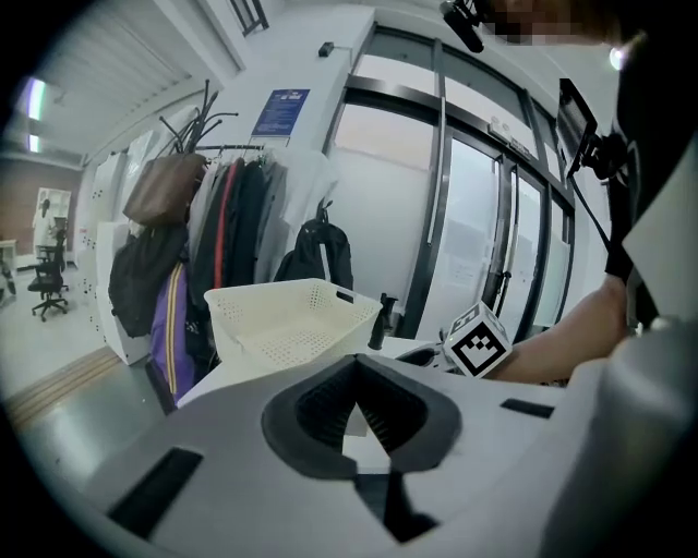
The depth of the surface at (400,247) is 4.1 ft.
Relative to the camera, the surface at (476,266) sits at a depth of 4.2 ft.
Relative to the camera, the surface at (411,160) sits at a depth of 3.9 ft.
